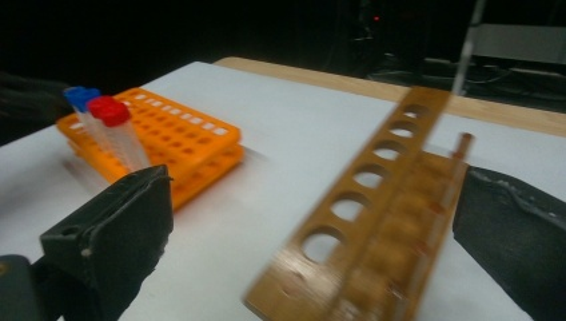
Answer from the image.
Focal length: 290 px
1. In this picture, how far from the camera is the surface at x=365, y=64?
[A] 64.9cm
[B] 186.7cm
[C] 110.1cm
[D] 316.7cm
B
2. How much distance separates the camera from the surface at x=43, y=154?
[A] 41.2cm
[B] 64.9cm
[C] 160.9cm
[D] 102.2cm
A
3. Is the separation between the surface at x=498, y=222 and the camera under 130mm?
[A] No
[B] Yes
B
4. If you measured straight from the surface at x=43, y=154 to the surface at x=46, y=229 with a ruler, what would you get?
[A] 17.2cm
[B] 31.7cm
A
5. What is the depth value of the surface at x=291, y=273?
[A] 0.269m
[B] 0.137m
B
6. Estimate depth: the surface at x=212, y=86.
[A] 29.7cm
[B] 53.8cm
B
